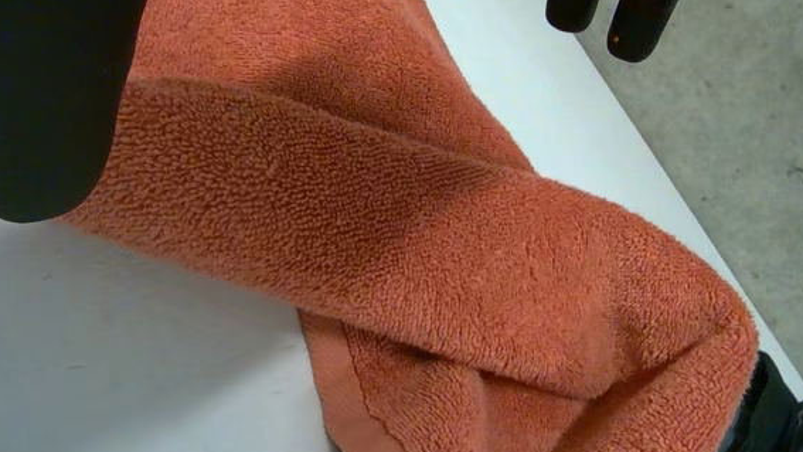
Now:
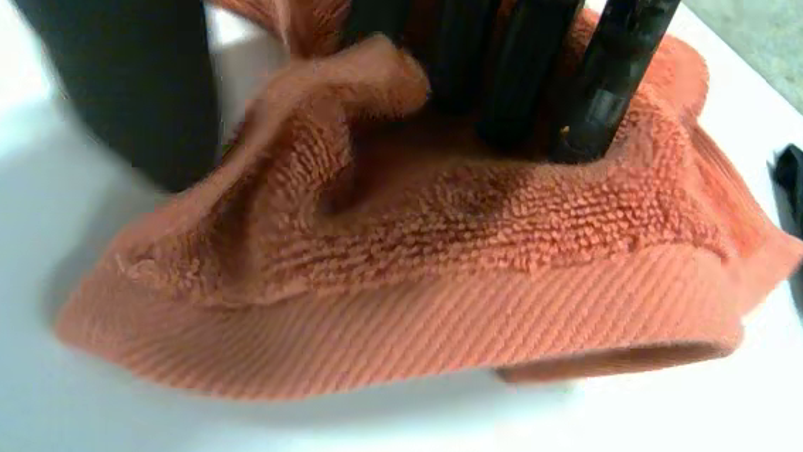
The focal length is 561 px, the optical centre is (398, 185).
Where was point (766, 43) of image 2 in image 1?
[737, 233]
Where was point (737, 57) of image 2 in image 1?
[705, 238]
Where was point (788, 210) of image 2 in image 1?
hidden
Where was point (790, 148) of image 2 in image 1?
hidden
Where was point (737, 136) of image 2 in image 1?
hidden
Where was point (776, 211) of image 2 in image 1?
hidden
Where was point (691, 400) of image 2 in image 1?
out of view
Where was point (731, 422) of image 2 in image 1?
out of view
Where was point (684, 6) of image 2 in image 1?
[665, 174]
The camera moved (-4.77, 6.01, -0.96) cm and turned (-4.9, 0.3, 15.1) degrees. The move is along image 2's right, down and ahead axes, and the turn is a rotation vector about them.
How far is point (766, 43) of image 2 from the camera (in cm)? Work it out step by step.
In image 1: (737, 233)
Lens distortion: small
With the camera's turn undone = (737, 233) rotated by (4.9, -0.3, -15.1) degrees = (729, 96)
Disparity in y = 96 − 43 = 53 px
Pixels from centre = 96 − 185 = -89 px
Depth = (focal length × move down − pixels from centre × move ahead) / disparity = (561 × 6.01 − (-89) × (-0.96)) / 53 = (3371.61 − 85.44) / 53 = 3286.17 / 53 = 62.0 cm
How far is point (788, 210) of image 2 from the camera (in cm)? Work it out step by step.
In image 1: hidden, so can't triangulate
Depth by eye ≈ 34.3 cm
